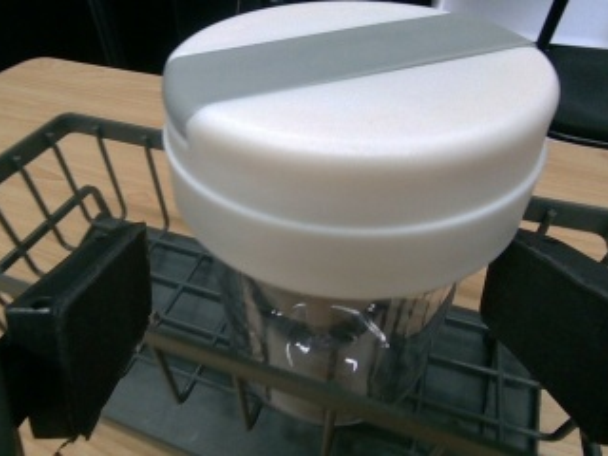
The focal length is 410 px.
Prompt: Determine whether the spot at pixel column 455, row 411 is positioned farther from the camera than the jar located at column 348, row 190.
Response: yes

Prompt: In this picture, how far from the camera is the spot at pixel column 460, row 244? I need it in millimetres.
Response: 73 millimetres

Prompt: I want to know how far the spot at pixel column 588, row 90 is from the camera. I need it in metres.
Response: 0.799 metres

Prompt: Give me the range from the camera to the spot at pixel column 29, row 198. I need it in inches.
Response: 11.7 inches

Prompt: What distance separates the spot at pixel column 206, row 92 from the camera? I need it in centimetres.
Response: 7.6 centimetres

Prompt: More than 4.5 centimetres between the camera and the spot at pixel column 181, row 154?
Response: yes

